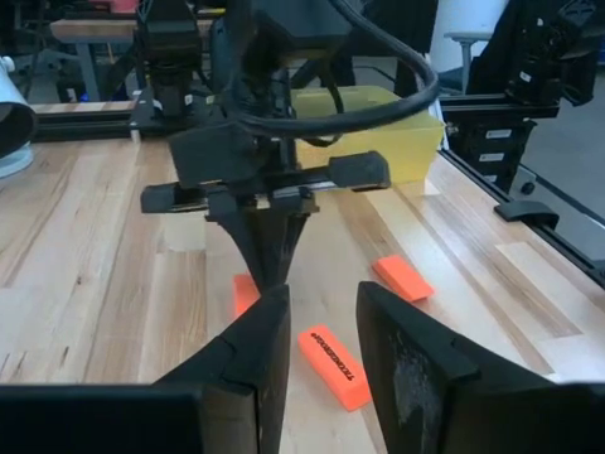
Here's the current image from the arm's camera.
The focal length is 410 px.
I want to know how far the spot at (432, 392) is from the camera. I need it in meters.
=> 0.064 m
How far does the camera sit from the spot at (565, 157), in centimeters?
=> 253.6 cm
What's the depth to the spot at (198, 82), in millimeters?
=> 599 mm
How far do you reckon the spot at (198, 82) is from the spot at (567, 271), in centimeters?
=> 51.8 cm
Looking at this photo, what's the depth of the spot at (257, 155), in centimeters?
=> 24.0 cm
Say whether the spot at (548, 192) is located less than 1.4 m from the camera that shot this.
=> Nope
